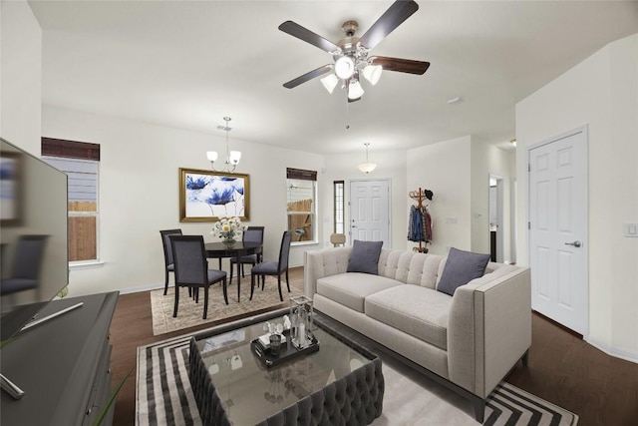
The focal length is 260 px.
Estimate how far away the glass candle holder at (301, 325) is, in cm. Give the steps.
Opposite edges: (301, 295), (301, 349)
Real span ≈ 38.4 cm
Span in pixels = 349 − 295 = 54 px
Distance from the camera = focal length × real span ÷ span in pixels = 260 × 38.4 ÷ 54 = 184.9 cm
